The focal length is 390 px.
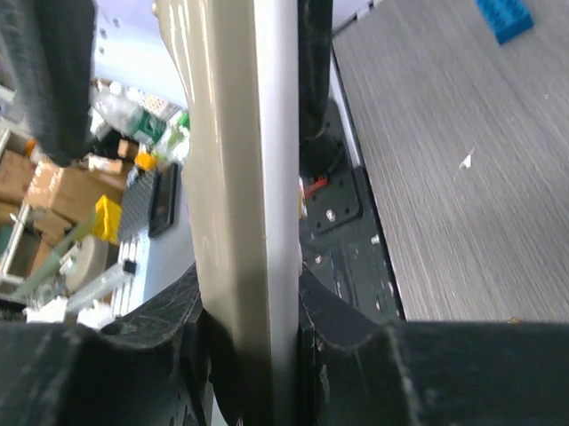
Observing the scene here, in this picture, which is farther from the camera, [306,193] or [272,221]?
[306,193]

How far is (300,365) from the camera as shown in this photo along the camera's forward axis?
83mm

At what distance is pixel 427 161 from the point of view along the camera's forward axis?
16.13 inches

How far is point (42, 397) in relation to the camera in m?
0.030

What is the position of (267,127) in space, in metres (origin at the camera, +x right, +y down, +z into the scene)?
(-0.003, -0.015, 0.067)

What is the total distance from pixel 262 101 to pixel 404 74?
1.521ft

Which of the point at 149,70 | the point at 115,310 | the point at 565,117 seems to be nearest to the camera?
the point at 565,117

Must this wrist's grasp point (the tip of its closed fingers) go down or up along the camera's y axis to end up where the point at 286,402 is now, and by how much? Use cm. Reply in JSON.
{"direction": "down", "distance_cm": 2.6}

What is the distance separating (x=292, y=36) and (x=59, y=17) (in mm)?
48

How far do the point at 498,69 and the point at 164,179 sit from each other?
61.5cm

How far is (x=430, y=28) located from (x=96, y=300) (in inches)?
31.81

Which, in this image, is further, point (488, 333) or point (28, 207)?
point (28, 207)

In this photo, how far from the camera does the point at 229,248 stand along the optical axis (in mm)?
75

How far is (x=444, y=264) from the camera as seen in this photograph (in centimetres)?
35.6

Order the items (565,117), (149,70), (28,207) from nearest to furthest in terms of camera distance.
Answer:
1. (565,117)
2. (149,70)
3. (28,207)

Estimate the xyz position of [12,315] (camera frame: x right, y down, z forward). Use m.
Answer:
(-1.455, 0.548, 1.945)

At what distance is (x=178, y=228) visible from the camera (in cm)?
70.0

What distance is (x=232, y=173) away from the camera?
69mm

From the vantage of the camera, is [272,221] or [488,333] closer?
[488,333]

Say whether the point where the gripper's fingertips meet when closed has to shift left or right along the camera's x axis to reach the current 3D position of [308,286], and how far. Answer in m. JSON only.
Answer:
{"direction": "right", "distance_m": 0.019}

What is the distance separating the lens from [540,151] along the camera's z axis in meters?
0.339

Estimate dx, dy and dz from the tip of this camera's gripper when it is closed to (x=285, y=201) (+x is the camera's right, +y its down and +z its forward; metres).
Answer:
(0.013, -0.020, -0.076)

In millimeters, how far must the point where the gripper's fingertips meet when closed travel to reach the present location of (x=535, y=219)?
276

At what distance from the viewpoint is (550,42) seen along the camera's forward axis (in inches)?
14.61

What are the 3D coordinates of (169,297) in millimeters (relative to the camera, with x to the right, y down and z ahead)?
(-28, 21, 92)

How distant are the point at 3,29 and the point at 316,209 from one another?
419mm
